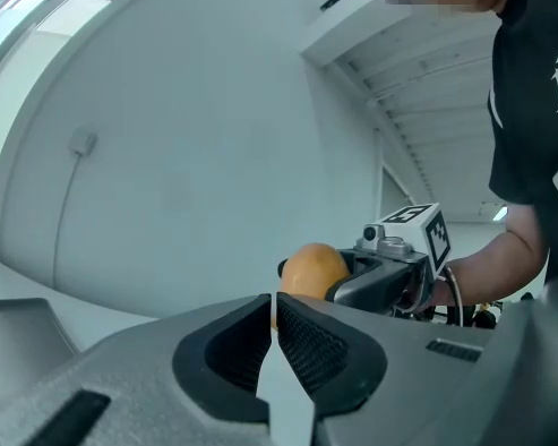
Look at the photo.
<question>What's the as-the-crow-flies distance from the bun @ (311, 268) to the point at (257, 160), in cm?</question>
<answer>74.9 cm</answer>
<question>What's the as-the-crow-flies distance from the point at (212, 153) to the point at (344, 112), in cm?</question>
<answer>124.4 cm</answer>
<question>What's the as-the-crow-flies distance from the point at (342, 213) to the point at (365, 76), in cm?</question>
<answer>136.8 cm</answer>
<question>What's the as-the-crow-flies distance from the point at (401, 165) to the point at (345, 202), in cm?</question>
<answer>168.6 cm</answer>
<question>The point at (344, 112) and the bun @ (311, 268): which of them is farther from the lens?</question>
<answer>the point at (344, 112)</answer>
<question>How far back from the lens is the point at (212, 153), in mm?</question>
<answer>657 mm</answer>
